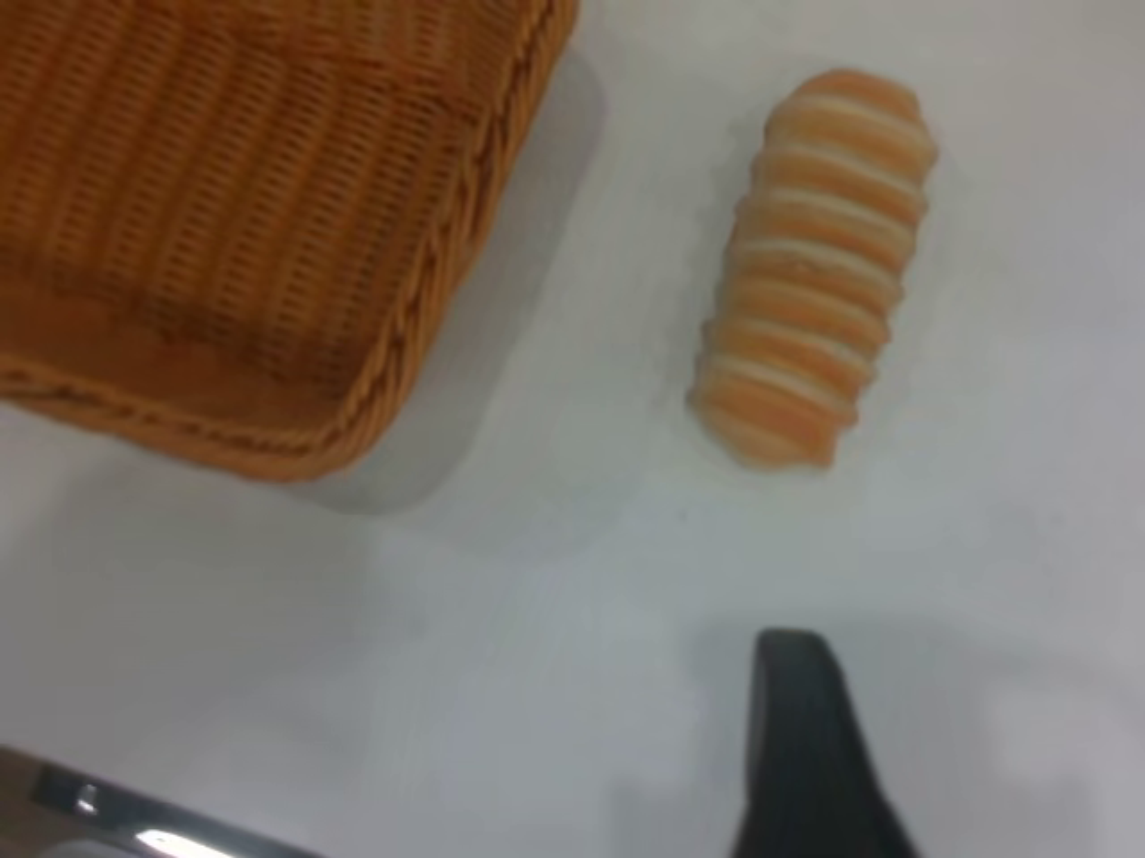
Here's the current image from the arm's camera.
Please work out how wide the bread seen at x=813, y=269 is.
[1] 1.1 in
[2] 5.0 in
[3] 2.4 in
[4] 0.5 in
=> [3]
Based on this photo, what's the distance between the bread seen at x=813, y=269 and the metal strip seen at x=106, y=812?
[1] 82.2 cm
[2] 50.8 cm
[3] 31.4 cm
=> [3]
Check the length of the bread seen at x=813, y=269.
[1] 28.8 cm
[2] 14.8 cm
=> [2]
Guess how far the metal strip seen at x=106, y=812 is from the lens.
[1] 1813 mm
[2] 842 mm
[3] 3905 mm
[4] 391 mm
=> [4]
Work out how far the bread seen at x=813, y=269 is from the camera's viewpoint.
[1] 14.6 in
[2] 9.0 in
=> [1]
